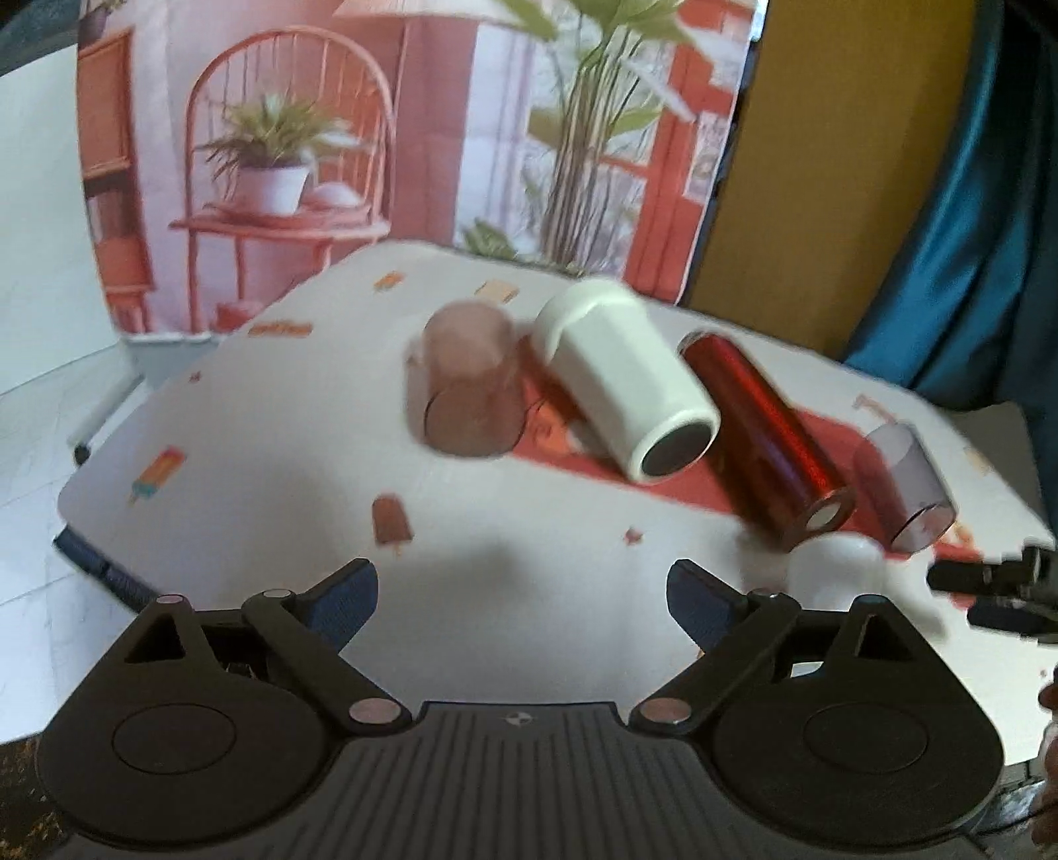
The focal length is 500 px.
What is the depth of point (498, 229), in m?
0.739
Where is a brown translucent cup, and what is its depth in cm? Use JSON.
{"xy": [475, 398], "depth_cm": 28.9}
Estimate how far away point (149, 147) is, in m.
0.599
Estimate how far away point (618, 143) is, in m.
0.625
